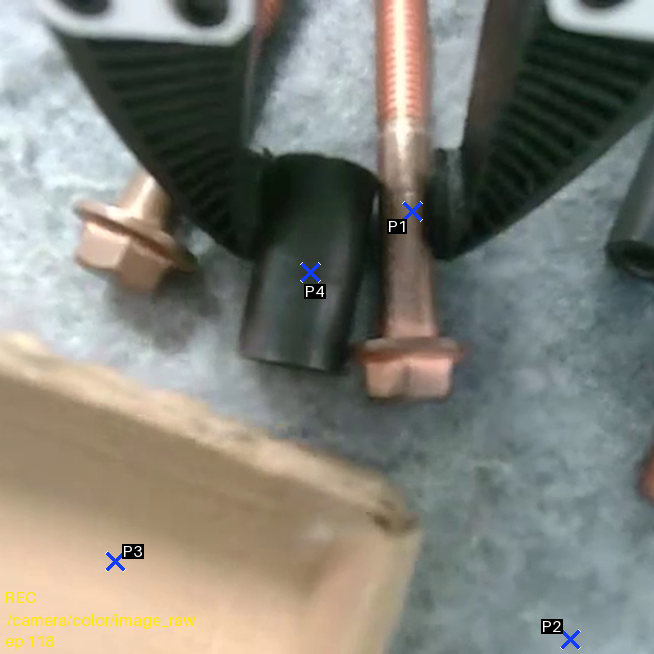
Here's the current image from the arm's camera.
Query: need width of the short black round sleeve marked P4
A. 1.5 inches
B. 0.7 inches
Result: B.
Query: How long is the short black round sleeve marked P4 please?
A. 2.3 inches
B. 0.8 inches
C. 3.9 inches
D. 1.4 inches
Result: D.
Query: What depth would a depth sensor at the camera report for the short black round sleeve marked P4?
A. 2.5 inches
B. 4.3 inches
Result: B.
